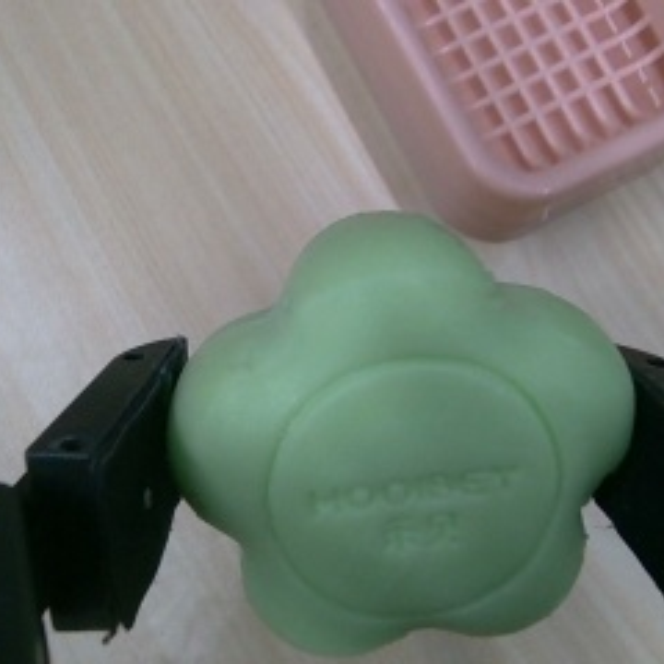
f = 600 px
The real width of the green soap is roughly six centimetres.
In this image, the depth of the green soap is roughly seven centimetres.
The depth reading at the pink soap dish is eighteen centimetres.
